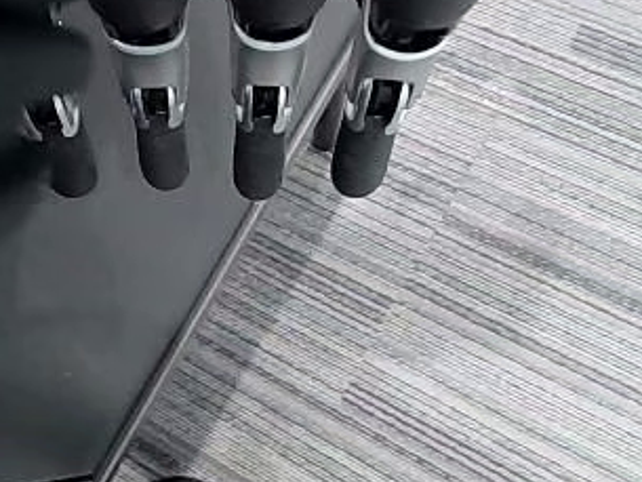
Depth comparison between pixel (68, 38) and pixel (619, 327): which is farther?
Pixel (619, 327)
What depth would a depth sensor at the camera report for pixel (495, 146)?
65.7 centimeters
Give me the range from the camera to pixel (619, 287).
61.6 centimeters
